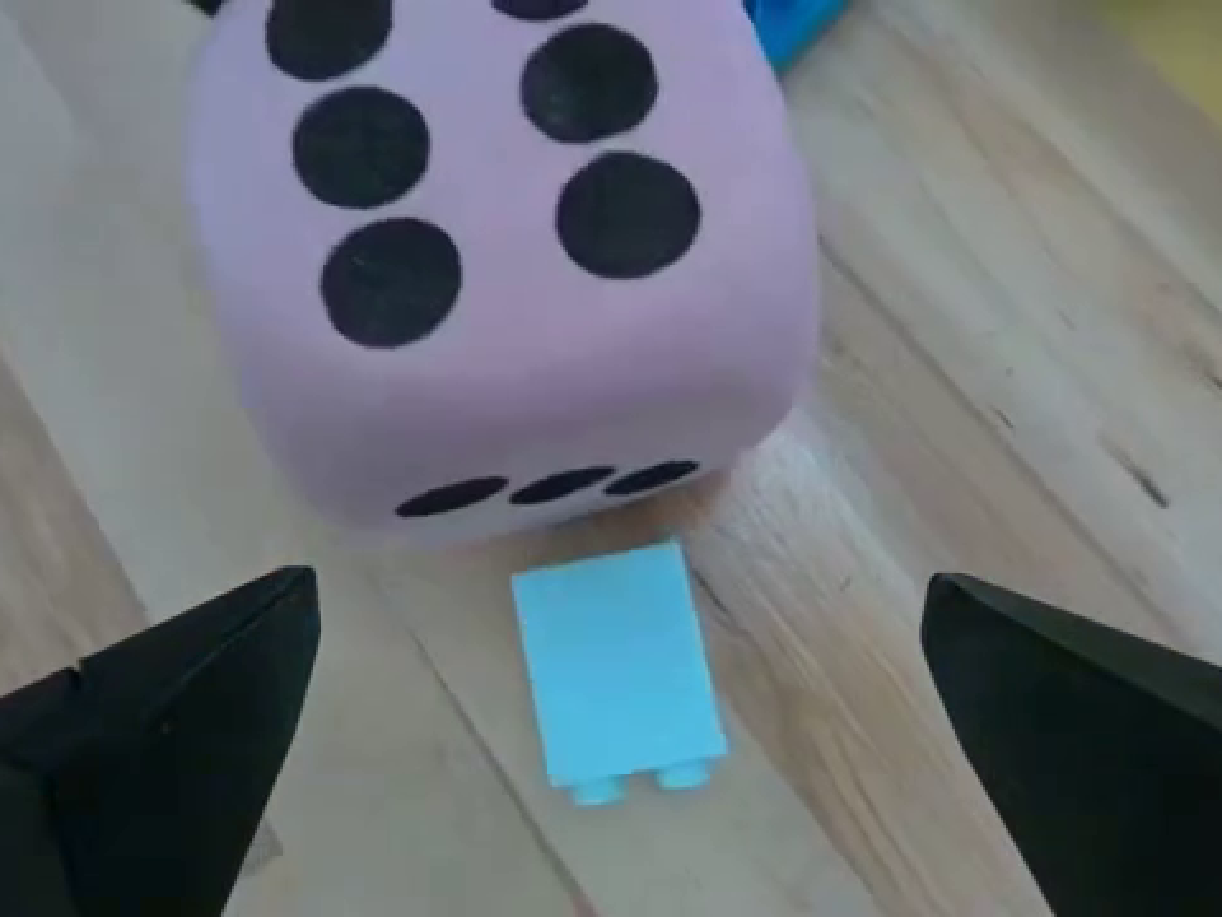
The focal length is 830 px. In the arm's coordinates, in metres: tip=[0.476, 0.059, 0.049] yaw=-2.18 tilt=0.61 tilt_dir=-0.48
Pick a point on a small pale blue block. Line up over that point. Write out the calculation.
Small pale blue block: at (625, 696)
Going straight down, the gripper lands at: (632, 623)
Gap right in the image ~ -0.002 m
Gap up in the image ~ -0.013 m
Image right, in the arm's axes = (cos(yaw), sin(yaw)) = (cos(-2.18), sin(-2.18)) = (-0.572, -0.820)
Image up, in the arm's axes = (-sin(yaw), cos(yaw)) = (0.820, -0.572)
Move = gap right * image right + gap up * image up = -0.002 * (-0.572, -0.820) + (-0.013) * (0.820, -0.572) = (-0.010, 0.009) m
New position = tip + move = (0.476, 0.059) + (-0.010, 0.009) = (0.466, 0.068) m
Distance to move = sqrt((-0.010)**2 + 0.009**2) = 0.013 m
Lined up already (within 0.02 m)? 0.013 < 0.02, so yes
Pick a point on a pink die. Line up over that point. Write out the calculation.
Pink die: at (500, 179)
Going straight down, the gripper lands at: (632, 623)
Gap right in the image ~ -0.015 m
Gap up in the image ~ 0.049 m
Image right, in the arm's axes = (cos(yaw), sin(yaw)) = (cos(-2.18), sin(-2.18)) = (-0.572, -0.820)
Image up, in the arm's axes = (-sin(yaw), cos(yaw)) = (0.820, -0.572)
Move = gap right * image right + gap up * image up = -0.015 * (-0.572, -0.820) + 0.049 * (0.820, -0.572) = (0.049, -0.016) m
New position = tip + move = (0.476, 0.059) + (0.049, -0.016) = (0.525, 0.043) m
Distance to move = sqrt(0.049**2 + (-0.016)**2) = 0.052 m
Lined up already (within 0.02 m)? 0.052 >= 0.02, so no
